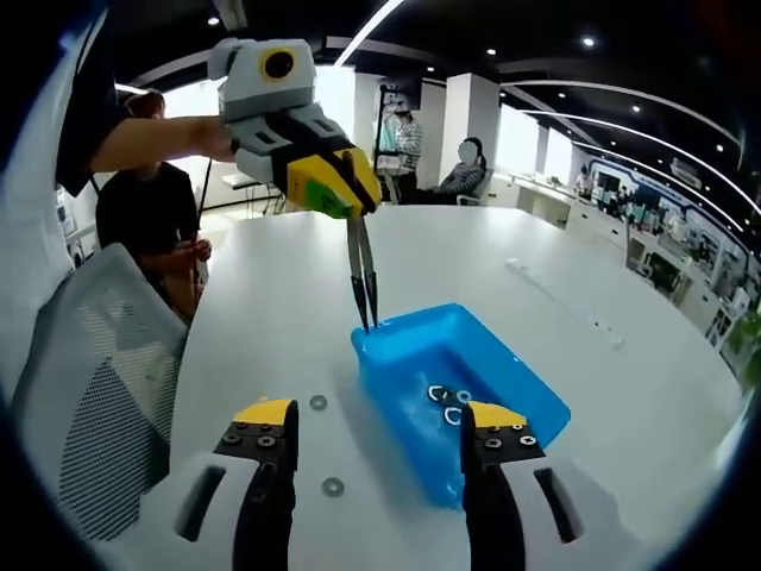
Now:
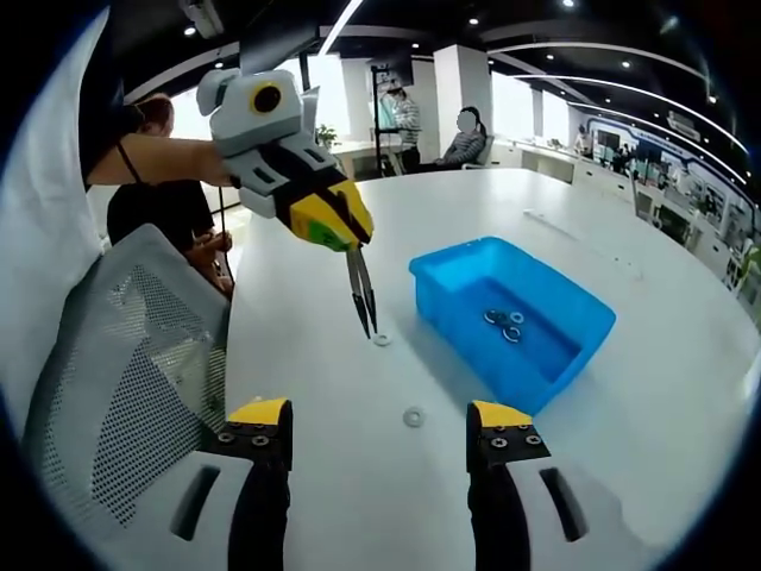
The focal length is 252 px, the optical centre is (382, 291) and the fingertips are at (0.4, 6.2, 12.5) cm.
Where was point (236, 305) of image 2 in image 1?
[197, 323]
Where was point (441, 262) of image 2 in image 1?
[392, 332]
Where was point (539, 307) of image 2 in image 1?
[492, 385]
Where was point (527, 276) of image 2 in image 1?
[485, 352]
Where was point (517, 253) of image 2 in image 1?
[478, 327]
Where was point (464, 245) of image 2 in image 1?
[423, 312]
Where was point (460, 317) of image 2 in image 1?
[399, 394]
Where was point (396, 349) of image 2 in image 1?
[329, 415]
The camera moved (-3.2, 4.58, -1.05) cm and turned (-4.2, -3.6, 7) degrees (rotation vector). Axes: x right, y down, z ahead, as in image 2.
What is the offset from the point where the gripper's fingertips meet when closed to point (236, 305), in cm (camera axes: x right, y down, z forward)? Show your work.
Same point in image 1: (197, 323)
Lens distortion: too large to triangulate
Depth: about 28.2 cm
Right of the camera: about -18.7 cm
Down from the camera: about 1.8 cm
Offset = (right, down, depth) - fingertips = (-18.7, 1.8, 28.2) - (0.4, 6.2, 12.5) = (-19.1, -4.4, 15.7) cm
Is that point where the fingertips would close? no
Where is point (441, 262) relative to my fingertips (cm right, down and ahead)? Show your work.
Same point in image 1: (392, 332)
Lens distortion: small
With the camera's turn undone = (392, 332) rotated by (4.2, 3.6, -7) degrees = (412, 311)
Shift in y = 311 - 262 = 49 px
Pixels from centre = 311 - 291 = 20 px
Depth = (focal length * move down - pixels from centre * move ahead) / shift = (252 * 4.58 - 20 * (-1.05)) / 49 = (1154.16 - (-21)) / 49 = 1175.16 / 49 = 24.0 cm
Right of the camera = (x - centre x) * depth / focal length = (441 - 382) * 24.0 / 252 = 5.6 cm
Down from the camera = (y - centre y) * depth / focal length = (262 - 291) * 24.0 / 252 = -2.8 cm
Offset = (right, down, depth) - fingertips = (5.6, -2.8, 24.0) - (0.4, 6.2, 12.5) = (5.2, -9.0, 11.5) cm
Is that point where the fingertips would close? no
